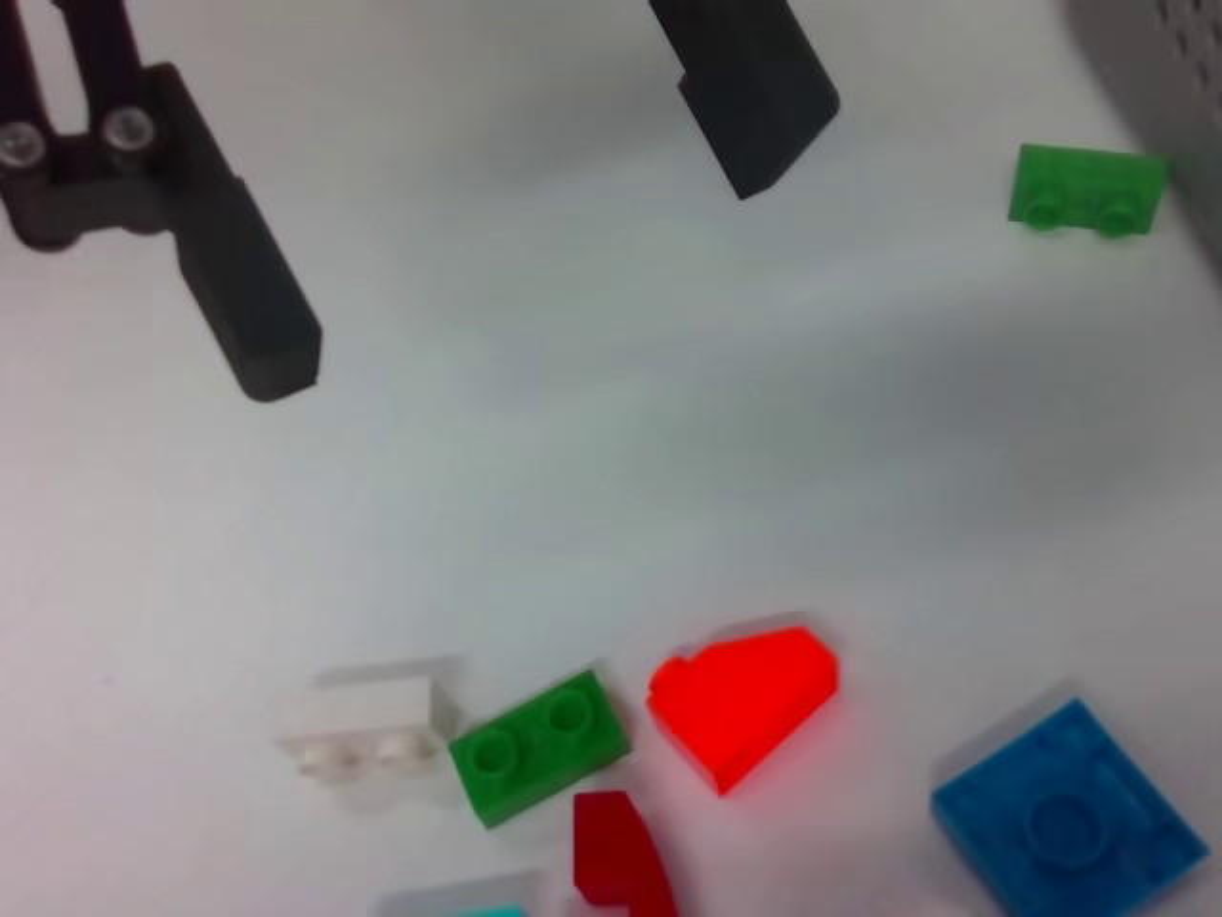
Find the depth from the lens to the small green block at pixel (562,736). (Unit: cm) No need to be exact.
21 cm
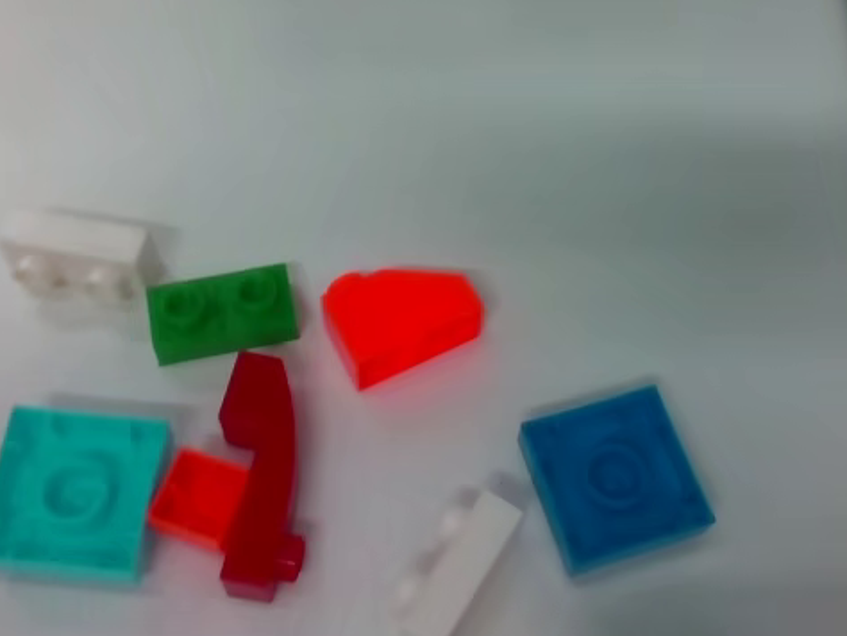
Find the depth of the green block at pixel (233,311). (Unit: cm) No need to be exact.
24 cm
